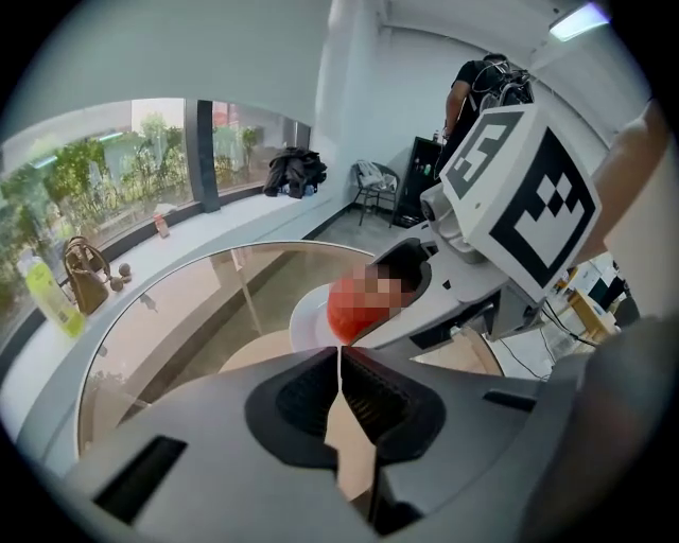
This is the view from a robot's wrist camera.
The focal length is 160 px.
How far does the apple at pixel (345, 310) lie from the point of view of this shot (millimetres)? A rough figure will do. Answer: 149 mm.
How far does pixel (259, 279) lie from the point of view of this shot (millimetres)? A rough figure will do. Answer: 364 mm.
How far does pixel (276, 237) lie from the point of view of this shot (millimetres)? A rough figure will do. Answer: 846 mm.
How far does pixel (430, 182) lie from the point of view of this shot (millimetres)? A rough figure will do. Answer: 1644 mm.
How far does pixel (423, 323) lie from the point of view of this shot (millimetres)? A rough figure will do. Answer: 86 mm.
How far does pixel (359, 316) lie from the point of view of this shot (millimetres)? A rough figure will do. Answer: 142 mm.
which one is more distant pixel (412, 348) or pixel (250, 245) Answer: Pixel (250, 245).
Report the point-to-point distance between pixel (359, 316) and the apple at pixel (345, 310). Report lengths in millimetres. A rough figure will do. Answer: 15 mm.
